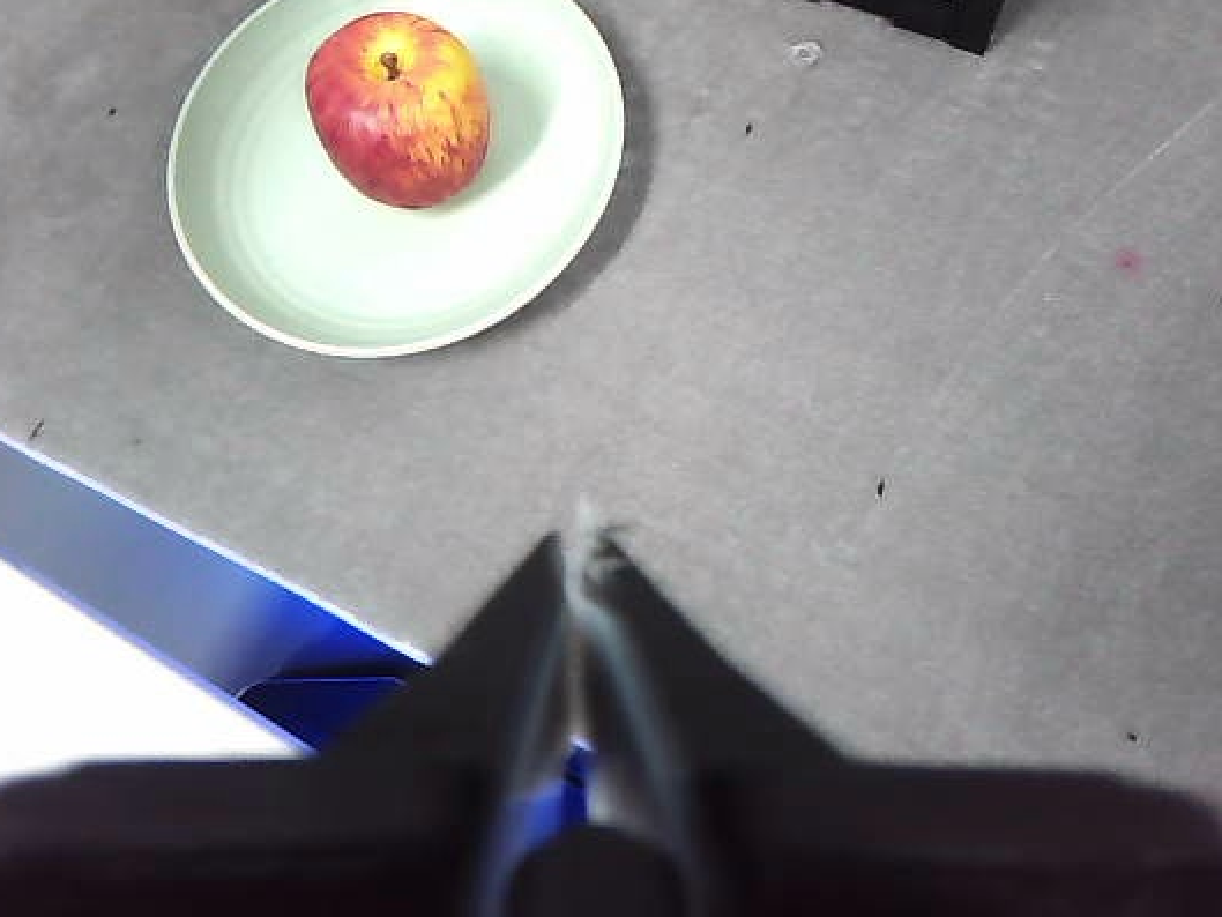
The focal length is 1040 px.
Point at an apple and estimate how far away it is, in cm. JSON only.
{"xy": [396, 112], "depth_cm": 39.6}
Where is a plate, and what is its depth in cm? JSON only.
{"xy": [310, 259], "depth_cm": 45.1}
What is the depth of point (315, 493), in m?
0.419
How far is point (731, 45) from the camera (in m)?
0.468
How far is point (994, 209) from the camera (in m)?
0.422
